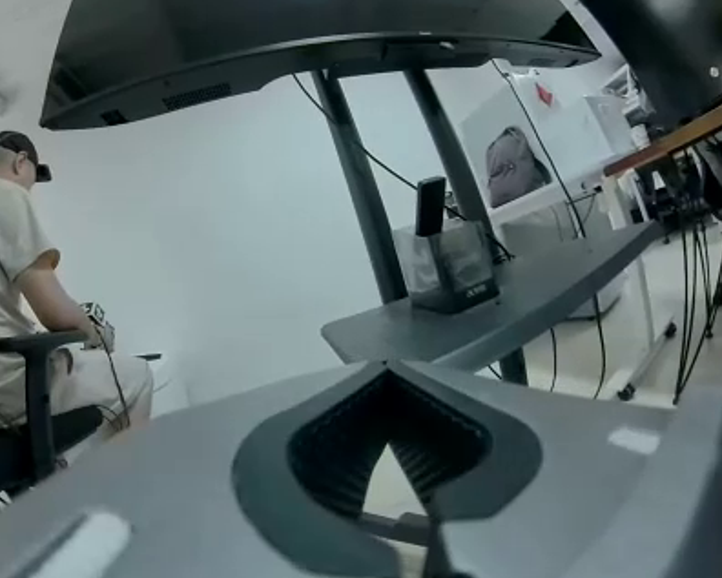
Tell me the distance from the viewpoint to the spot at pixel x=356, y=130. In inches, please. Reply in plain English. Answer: Looking through the camera, the spot at pixel x=356, y=130 is about 17.4 in away.
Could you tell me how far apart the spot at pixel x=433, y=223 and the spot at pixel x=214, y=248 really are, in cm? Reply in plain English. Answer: The spot at pixel x=433, y=223 and the spot at pixel x=214, y=248 sit about 122.2 cm from each other.
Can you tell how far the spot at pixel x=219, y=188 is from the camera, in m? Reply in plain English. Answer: The spot at pixel x=219, y=188 appears at a camera distance of 1.216 m.
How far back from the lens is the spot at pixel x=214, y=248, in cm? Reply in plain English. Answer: From the lens, the spot at pixel x=214, y=248 is about 121.8 cm away.
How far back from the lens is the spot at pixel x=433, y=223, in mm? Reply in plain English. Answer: In camera coordinates, the spot at pixel x=433, y=223 has a depth of 299 mm.
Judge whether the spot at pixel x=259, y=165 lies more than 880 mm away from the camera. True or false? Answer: true
